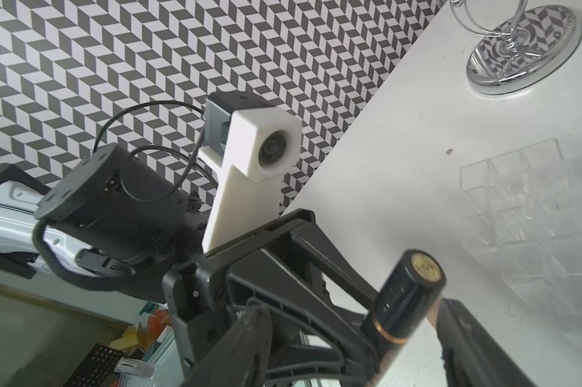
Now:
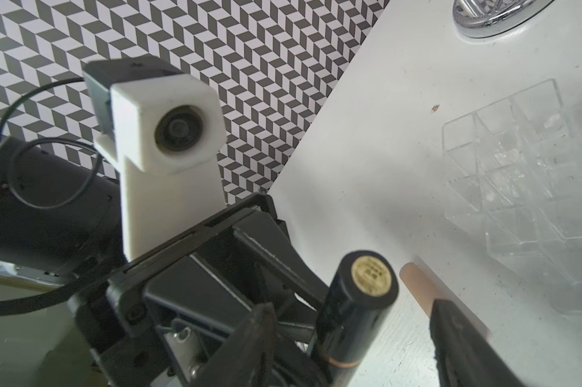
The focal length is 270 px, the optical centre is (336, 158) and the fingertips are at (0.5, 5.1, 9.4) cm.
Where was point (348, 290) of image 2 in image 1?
[411, 273]
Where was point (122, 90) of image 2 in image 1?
[243, 115]
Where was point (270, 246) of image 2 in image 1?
[323, 250]
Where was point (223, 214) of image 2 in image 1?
[277, 223]
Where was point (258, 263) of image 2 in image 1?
[310, 264]
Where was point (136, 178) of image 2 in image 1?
[234, 182]
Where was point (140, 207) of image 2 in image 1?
[227, 206]
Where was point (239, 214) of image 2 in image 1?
[292, 223]
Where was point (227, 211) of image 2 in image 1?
[279, 220]
